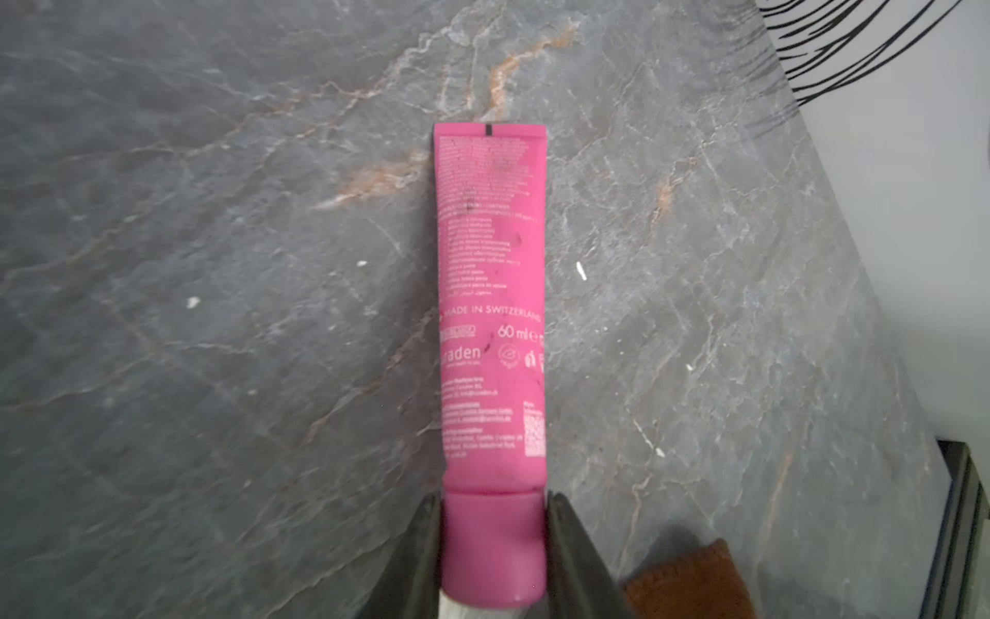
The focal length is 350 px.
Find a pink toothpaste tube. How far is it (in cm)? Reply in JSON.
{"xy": [490, 299], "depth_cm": 10.4}
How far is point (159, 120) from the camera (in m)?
0.101
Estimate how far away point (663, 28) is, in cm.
24.0
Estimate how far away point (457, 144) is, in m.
0.126
